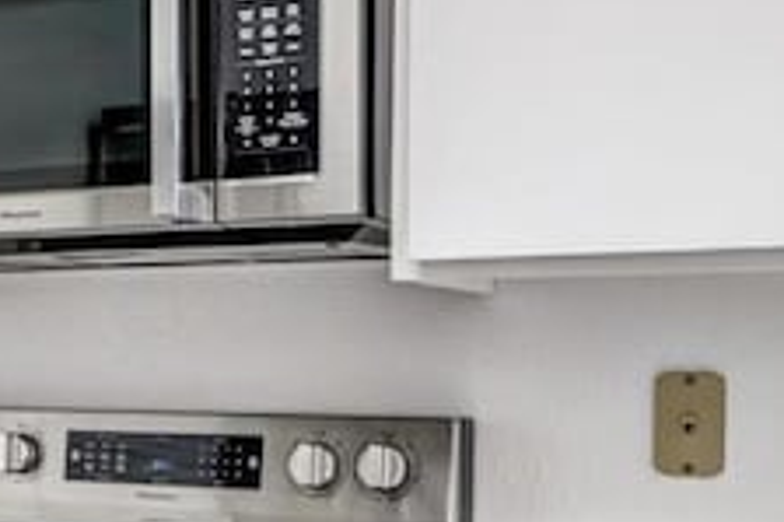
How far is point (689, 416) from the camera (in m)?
1.423
